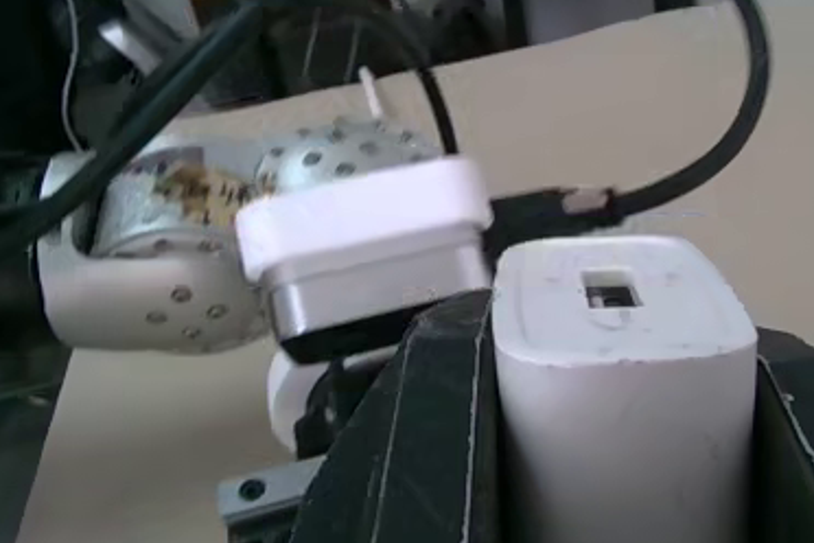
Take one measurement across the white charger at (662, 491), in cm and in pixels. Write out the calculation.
Real size ≈ 2.0 cm
Edge pixels: (510, 493), (749, 490)
Apparent size = √((749 − 510)² + (493 − 490)²) = 239 px
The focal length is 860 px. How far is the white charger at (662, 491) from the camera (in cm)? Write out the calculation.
Distance from the camera = focal length × real size ÷ apparent size = 860 × 2.0 ÷ 239 = 7.2 cm
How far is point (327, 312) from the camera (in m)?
0.166
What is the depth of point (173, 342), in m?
0.253
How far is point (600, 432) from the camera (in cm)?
6.9
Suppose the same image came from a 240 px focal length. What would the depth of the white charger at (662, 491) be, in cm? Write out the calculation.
Distance from the camera = focal length × real size ÷ apparent size = 240 × 2.0 ÷ 239 = 2.0 cm
